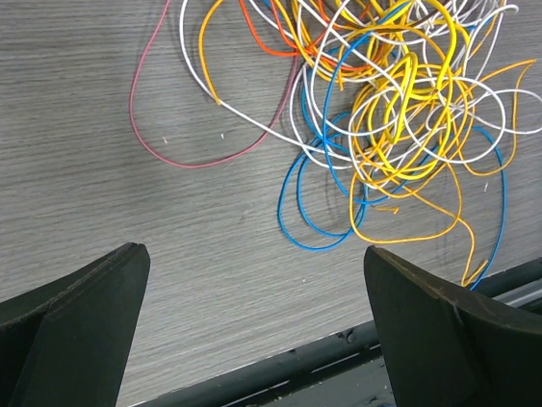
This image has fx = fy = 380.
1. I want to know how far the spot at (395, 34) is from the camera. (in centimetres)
23.1
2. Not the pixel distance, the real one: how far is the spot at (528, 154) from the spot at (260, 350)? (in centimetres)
30.3
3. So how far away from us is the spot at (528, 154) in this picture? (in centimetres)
35.6
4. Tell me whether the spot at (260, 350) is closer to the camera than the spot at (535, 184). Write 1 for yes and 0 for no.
1
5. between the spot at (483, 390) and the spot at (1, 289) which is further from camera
spot at (1, 289)
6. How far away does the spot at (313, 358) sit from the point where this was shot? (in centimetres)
33.1
